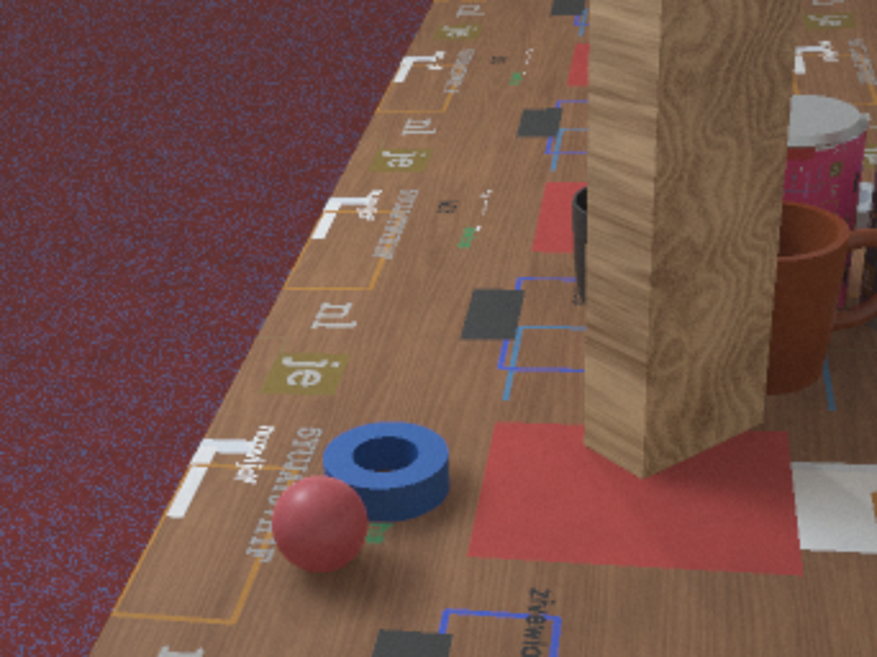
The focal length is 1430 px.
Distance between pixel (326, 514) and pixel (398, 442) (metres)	0.096 m
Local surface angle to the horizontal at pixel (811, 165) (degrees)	90 degrees
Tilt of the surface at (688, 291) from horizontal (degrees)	90 degrees
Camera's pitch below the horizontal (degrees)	27 degrees
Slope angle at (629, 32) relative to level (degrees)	90 degrees
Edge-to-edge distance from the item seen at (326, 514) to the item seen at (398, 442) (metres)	0.015 m
